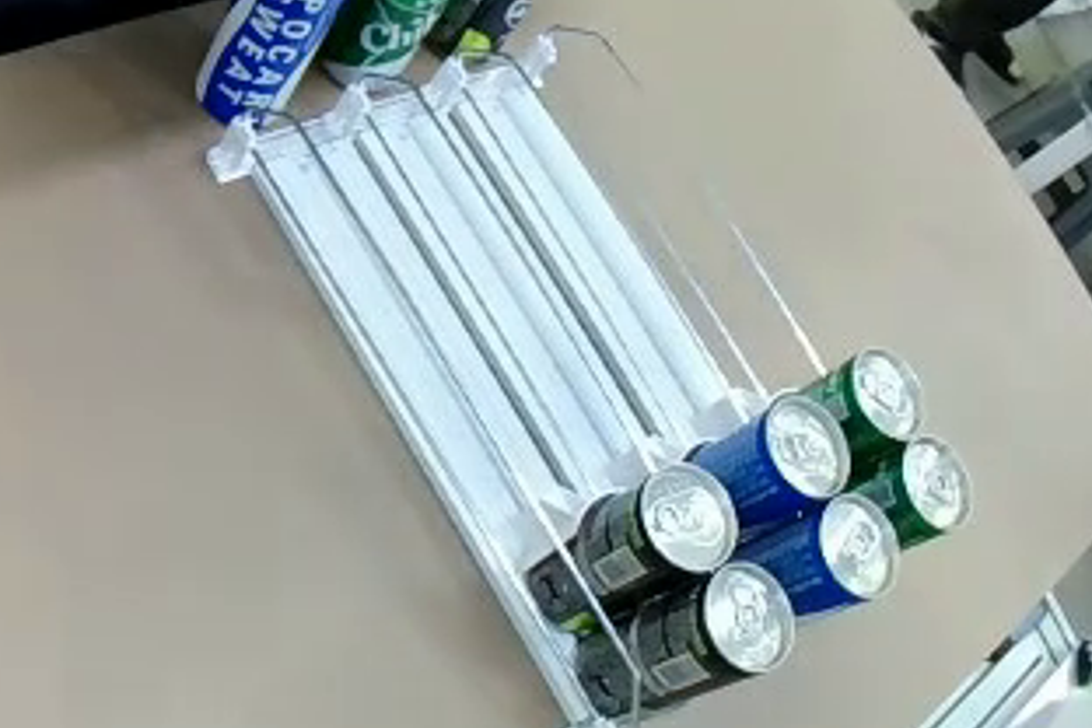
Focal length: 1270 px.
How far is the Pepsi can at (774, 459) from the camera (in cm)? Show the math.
Physical size ≈ 4.8 cm
Edge pixels: (752, 422), (805, 509)
Size in the image = √((805 − 752)² + (509 − 422)²) = 102 px
Distance from the camera = focal length × physical size ÷ size in the image = 1270 × 4.8 ÷ 102 = 59.8 cm
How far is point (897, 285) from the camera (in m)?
0.88
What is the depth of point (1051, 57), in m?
3.04
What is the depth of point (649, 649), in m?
0.58
